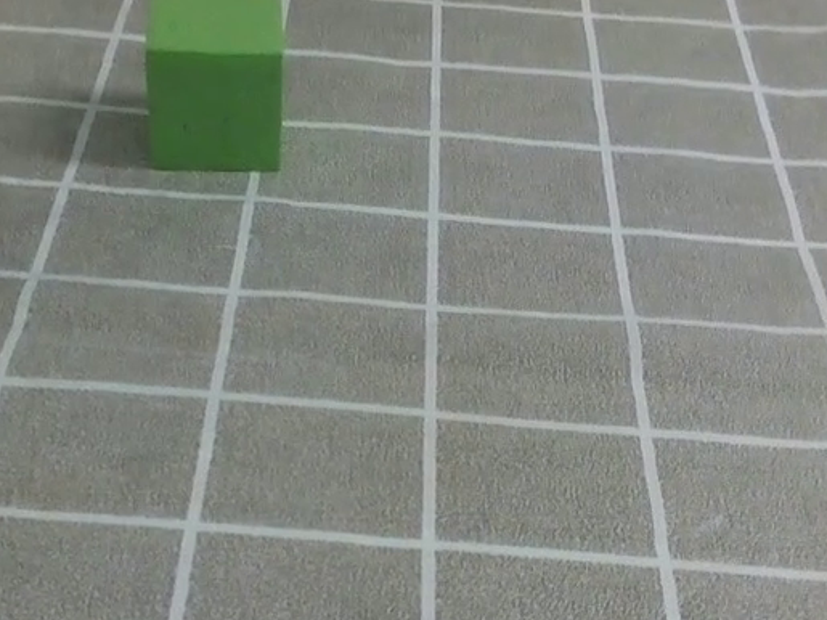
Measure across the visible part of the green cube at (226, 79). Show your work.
True span ~ 3.4 cm
Opposite edges: (146, 78), (282, 81)
Span in the image = sqrt((282 - 146)**2 + (81 - 78)**2) = 136 px
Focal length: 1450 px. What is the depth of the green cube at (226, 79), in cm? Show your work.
Depth = focal length * true span / span in the image = 1450 * 3.4 / 136 = 36.2 cm
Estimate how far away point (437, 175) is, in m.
0.388
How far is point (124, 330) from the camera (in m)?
0.335
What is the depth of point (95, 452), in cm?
30.5
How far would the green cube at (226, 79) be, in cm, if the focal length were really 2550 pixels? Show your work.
Depth = focal length * true span / span in the image = 2550 * 3.4 / 136 = 63.8 cm
